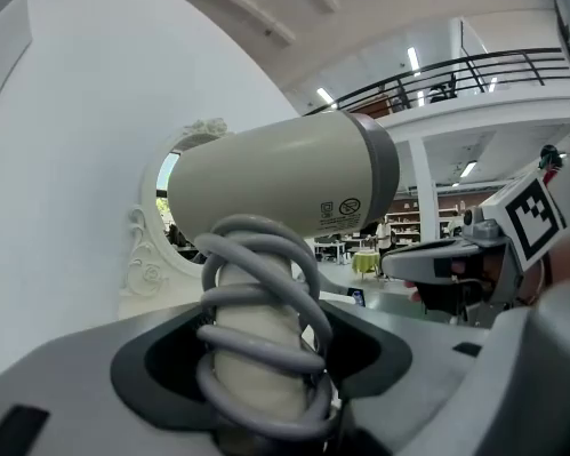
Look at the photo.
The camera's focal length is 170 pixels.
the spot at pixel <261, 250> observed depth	8.3 cm.
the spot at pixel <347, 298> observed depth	77.7 cm.
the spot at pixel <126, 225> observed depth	44.1 cm.
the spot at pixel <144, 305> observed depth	45.3 cm.
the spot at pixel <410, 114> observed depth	195.7 cm.
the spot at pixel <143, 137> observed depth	46.5 cm.
